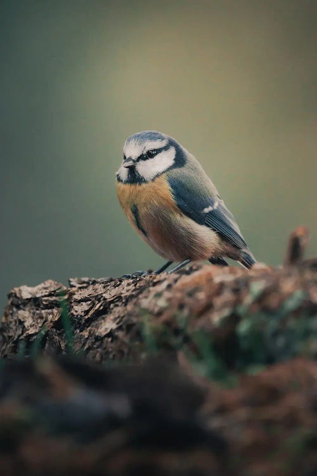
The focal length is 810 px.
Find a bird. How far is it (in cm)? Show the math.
Location: (177, 204)
Edges: (125, 142), (246, 268)
Apparent span = √((246 - 125)² + (268 - 142)²) = 175 px
Actual span ≈ 8.6 cm
Distance = focal length × actual span / apparent span = 810 × 8.6 / 175 = 39.8 cm
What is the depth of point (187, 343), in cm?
25.2
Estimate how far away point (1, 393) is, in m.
0.225
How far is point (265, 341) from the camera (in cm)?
24.2
